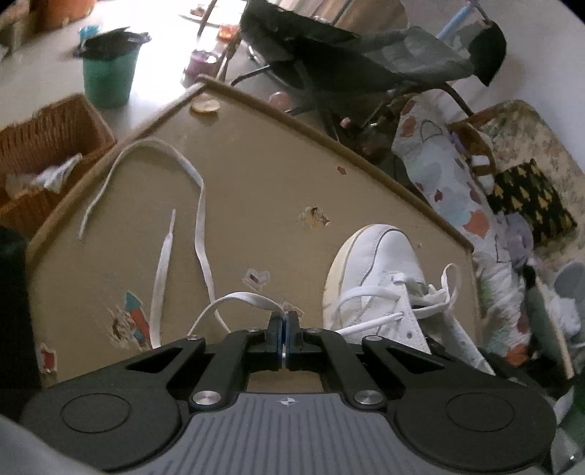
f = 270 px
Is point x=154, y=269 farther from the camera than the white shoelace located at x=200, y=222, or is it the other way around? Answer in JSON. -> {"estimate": "white shoelace located at x=200, y=222"}
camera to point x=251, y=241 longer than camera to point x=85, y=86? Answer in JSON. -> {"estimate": false}
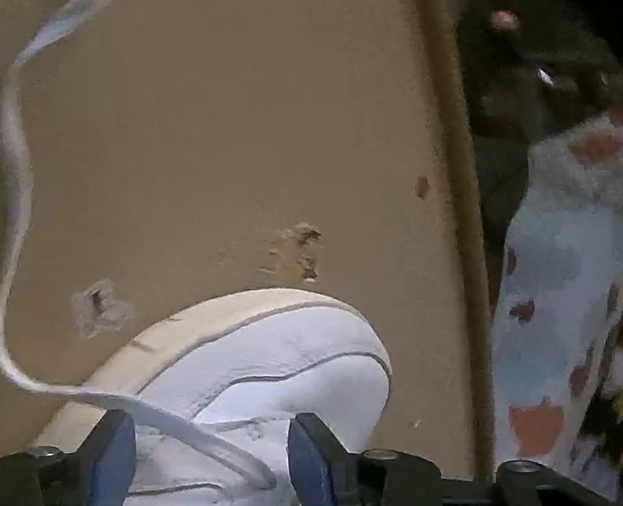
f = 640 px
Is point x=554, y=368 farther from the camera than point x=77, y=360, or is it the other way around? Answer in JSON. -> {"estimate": "point x=554, y=368"}
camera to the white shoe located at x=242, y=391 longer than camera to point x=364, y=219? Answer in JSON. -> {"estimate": false}
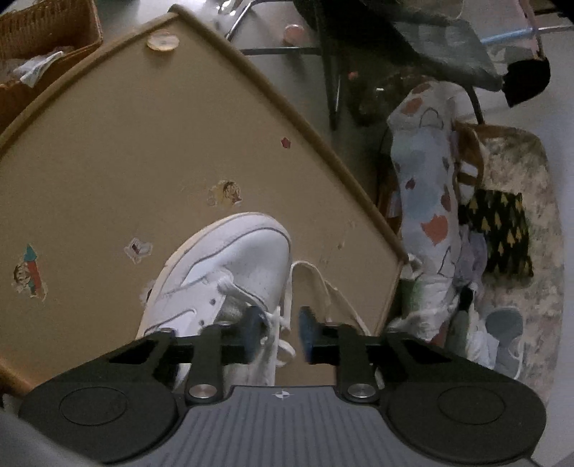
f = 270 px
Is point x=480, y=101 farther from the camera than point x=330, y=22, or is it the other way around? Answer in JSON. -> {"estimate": "point x=480, y=101"}
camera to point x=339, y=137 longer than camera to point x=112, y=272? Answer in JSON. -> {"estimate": true}
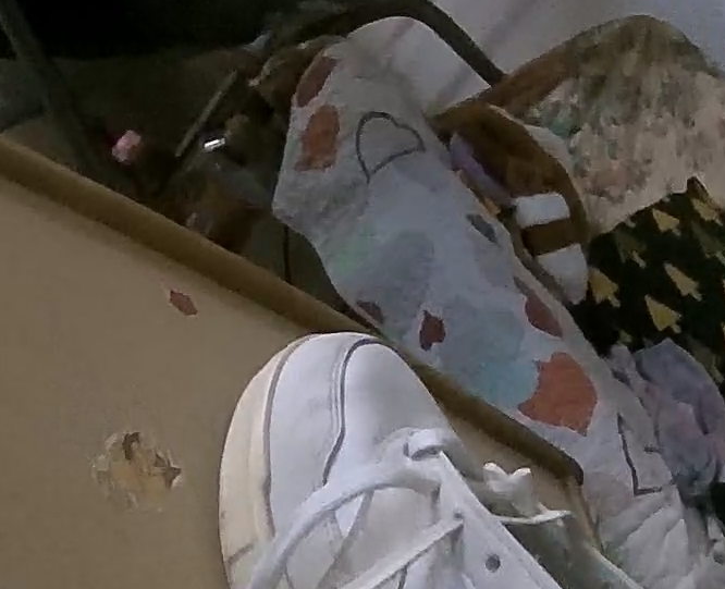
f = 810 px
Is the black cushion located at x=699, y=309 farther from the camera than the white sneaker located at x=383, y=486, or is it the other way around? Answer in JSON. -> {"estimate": "black cushion"}
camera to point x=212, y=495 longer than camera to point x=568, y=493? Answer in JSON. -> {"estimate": false}
